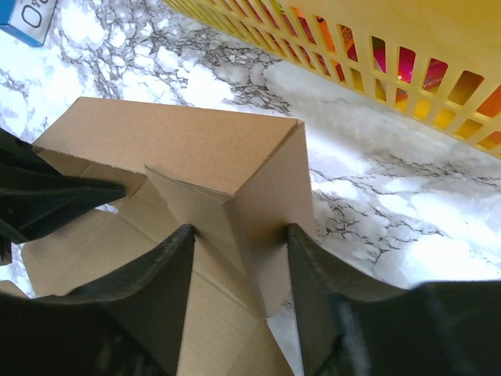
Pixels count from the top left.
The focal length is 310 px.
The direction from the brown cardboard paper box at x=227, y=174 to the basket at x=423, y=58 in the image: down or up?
Up.
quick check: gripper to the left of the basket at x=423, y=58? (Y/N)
Y.
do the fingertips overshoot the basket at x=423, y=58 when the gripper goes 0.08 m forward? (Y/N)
Y.
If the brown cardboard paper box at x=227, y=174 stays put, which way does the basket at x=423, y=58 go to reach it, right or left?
Left.
